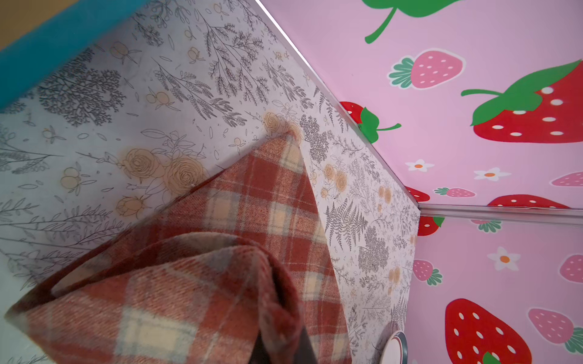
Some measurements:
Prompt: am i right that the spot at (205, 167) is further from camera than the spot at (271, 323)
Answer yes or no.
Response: Yes.

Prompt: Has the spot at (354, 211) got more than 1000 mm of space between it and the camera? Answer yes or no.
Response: No.

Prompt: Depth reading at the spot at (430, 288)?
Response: It's about 661 mm away.

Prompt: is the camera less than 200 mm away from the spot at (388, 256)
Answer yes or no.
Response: No.

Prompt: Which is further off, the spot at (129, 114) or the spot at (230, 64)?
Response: The spot at (230, 64).

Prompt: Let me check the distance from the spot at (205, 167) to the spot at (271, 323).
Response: Roughly 198 mm.

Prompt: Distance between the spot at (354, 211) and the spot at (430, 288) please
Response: That's roughly 467 mm.

